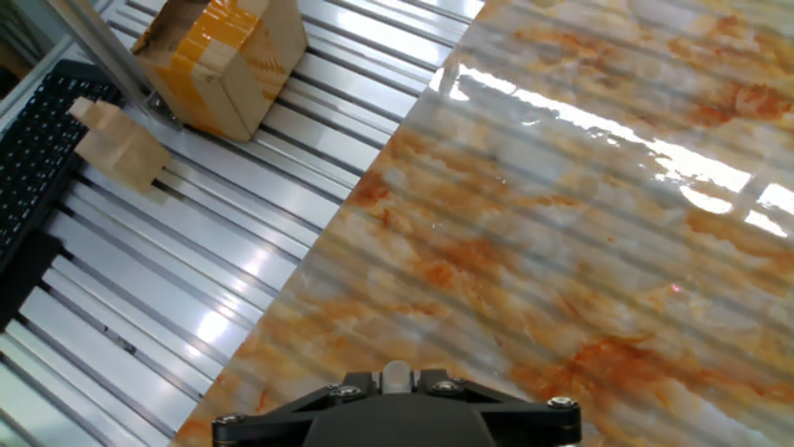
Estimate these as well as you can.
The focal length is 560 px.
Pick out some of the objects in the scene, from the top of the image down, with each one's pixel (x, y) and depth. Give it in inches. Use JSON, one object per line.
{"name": "cardboard box", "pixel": [218, 66], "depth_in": 22.0}
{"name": "wooden block", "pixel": [118, 147], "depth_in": 23.8}
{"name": "black keyboard", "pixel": [37, 158], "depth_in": 26.6}

